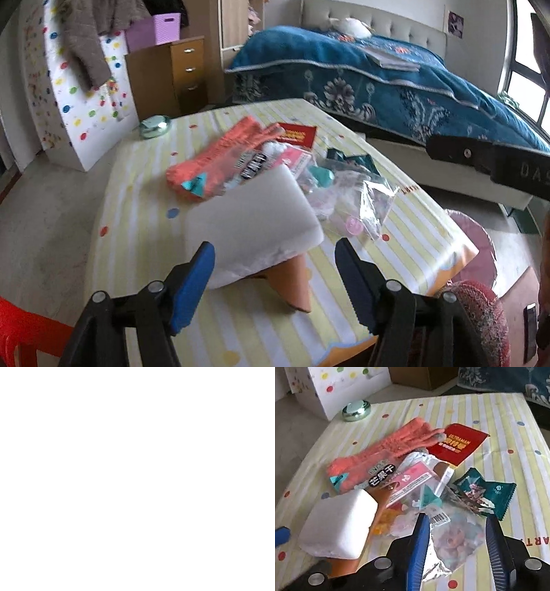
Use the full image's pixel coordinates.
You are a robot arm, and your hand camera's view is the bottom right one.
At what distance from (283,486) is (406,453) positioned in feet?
3.46

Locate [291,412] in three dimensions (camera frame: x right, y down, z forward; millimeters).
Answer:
(-1208, -610, 1892)

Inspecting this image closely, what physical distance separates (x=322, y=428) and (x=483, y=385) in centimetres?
119.5

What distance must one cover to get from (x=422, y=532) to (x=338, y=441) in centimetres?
36.9

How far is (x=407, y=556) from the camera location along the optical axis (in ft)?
0.29

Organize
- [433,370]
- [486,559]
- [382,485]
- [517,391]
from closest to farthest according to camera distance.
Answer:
[486,559] < [382,485] < [517,391] < [433,370]

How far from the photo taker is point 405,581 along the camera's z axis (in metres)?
0.08

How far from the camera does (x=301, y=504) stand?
1.066ft

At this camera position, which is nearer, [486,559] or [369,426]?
[486,559]

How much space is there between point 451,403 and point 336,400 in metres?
1.23

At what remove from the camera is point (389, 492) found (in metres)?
0.26

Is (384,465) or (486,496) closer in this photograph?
(486,496)

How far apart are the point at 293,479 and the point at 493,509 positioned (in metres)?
0.35

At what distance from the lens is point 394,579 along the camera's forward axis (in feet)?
0.26

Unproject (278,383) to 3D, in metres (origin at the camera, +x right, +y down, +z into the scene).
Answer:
(-1.787, -1.148, 2.316)

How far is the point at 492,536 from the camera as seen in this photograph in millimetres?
97

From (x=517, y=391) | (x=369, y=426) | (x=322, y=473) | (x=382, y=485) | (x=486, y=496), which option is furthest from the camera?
(x=517, y=391)

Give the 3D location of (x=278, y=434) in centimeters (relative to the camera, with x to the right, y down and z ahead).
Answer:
(-115.9, -34.6, 162.8)

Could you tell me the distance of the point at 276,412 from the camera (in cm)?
208.5

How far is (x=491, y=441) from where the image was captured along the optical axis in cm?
32.7

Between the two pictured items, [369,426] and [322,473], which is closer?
[322,473]

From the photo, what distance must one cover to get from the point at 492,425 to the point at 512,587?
332 mm

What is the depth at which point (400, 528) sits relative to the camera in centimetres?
24.3
